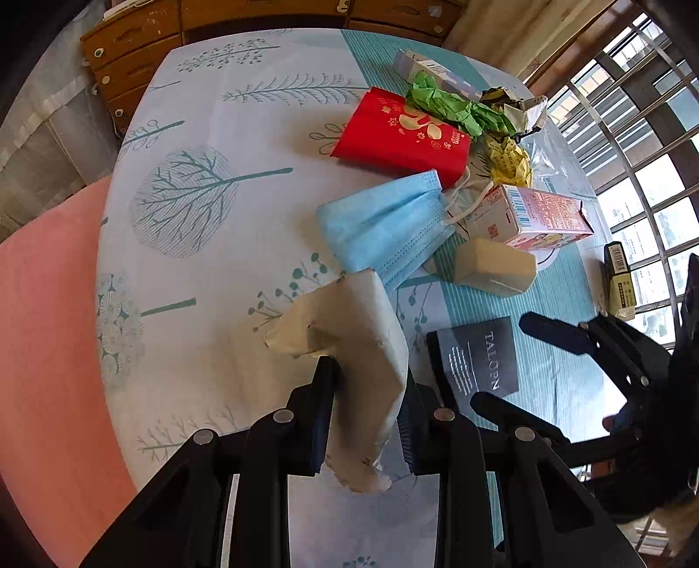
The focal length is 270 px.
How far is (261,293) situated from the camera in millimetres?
154

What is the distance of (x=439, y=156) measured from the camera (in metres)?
0.167

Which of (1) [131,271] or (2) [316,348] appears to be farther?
(1) [131,271]

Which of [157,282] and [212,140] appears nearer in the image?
[157,282]

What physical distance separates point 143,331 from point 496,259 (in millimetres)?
233

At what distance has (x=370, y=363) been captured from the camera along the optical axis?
91mm

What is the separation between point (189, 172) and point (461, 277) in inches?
8.43

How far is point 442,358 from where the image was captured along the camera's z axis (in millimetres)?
164

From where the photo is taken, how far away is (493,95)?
174 mm

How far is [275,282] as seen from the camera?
6.20 inches

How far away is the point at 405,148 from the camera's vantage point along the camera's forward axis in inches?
6.37

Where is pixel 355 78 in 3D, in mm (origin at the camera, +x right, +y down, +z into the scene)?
(-6, -235, 215)

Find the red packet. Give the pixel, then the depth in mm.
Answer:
[402,136], 159 mm

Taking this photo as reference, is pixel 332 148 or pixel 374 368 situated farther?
pixel 332 148

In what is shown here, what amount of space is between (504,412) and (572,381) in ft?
0.576

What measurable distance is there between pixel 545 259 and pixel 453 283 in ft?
0.424

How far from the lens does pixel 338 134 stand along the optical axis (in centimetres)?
19.2

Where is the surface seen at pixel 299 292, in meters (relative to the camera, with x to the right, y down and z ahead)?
(-0.037, -0.004, 0.160)
